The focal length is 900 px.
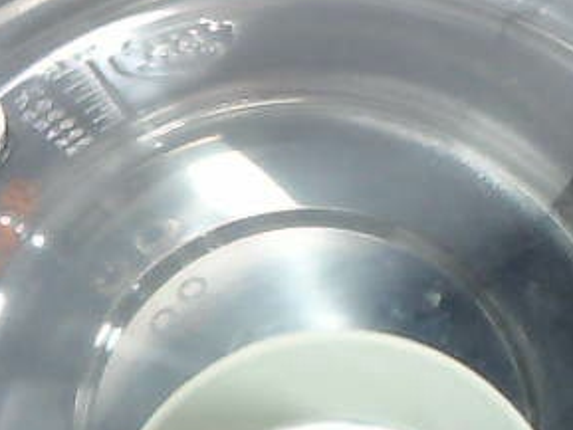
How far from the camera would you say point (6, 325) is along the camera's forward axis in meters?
0.23

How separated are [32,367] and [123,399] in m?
0.03

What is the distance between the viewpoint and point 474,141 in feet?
0.78

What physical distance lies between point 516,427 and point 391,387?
0.142ft

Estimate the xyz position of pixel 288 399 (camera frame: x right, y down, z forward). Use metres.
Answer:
(0.000, 0.028, 0.135)

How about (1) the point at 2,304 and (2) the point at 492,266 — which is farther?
(2) the point at 492,266

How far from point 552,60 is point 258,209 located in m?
0.09

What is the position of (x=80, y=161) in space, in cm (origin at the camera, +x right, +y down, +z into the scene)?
(-4.7, -1.2, 21.3)

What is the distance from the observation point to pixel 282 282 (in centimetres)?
26.1

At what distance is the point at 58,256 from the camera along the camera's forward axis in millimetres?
231

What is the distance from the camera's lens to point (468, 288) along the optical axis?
0.27m

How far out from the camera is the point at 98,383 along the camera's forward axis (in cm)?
26.7

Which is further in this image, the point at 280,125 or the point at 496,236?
the point at 496,236

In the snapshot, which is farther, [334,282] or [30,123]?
[334,282]

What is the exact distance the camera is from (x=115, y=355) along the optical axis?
268 mm

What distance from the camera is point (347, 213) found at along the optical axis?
25.7 cm

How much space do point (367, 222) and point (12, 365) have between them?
0.340 feet

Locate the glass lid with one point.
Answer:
[290,215]
